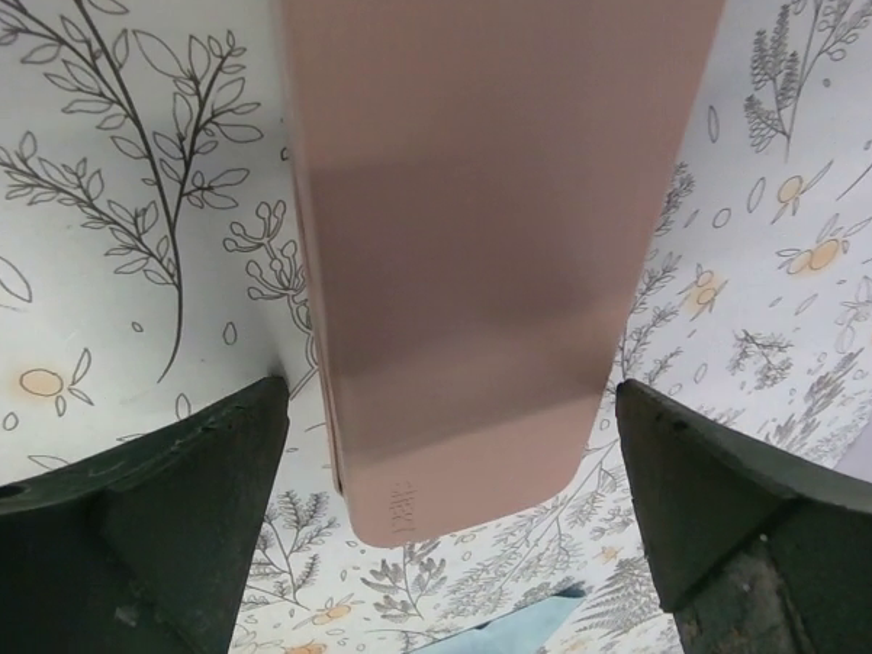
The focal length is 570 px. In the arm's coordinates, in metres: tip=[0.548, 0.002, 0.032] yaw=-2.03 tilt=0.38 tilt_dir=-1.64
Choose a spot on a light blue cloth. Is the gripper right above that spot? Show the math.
Light blue cloth: pixel (518, 632)
Where the gripper would land: (447, 384)
Error right in the picture ≈ 0.048 m
Error up in the picture ≈ -0.245 m
Picture right, in the arm's axes = (cos(yaw), sin(yaw)) = (cos(-2.03), sin(-2.03)) = (-0.443, -0.896)
Picture up, in the arm's axes = (-sin(yaw), cos(yaw)) = (0.896, -0.443)
Move = error right × picture right + error up × picture up = 0.048 × (-0.443, -0.896) + (-0.245) × (0.896, -0.443) = (-0.241, 0.066) m
Target = tip + move = (0.548, 0.002) + (-0.241, 0.066) = (0.307, 0.068) m
Length of the move = √((-0.241)² + 0.066²) = 0.250 m
Lined up (within 0.02 m)? 0.250 ≥ 0.02, so no
